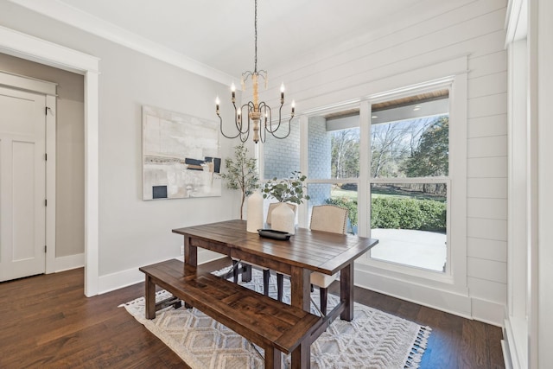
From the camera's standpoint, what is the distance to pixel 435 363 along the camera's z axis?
5.54 feet

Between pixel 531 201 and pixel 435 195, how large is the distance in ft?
5.75

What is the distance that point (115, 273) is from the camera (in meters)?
2.89

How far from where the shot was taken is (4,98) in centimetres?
306

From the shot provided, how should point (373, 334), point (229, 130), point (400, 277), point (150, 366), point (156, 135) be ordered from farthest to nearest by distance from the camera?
point (229, 130)
point (156, 135)
point (400, 277)
point (373, 334)
point (150, 366)

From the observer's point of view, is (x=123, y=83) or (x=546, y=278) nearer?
(x=546, y=278)

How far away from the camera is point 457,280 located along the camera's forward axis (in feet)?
7.63

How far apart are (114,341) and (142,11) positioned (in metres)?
3.18

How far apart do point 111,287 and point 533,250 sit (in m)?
3.62

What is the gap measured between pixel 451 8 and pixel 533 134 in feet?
7.27

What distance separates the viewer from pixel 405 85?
2.62 metres

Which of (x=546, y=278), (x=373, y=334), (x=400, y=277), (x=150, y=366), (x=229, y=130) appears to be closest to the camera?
(x=546, y=278)

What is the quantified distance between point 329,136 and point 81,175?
382cm

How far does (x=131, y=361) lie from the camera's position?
5.58 ft

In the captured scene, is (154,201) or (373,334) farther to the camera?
(154,201)

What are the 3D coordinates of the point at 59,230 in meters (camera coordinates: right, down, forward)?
(-3.16, 0.67, 3.50)

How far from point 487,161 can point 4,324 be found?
14.9ft

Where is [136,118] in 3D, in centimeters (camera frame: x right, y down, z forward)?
(-179, -84, 307)

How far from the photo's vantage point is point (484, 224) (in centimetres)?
221

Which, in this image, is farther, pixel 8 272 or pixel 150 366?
pixel 8 272

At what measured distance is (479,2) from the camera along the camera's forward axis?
2211 millimetres

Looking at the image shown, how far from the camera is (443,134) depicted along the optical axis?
2502mm

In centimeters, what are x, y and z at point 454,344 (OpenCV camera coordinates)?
(138, 125, 188)
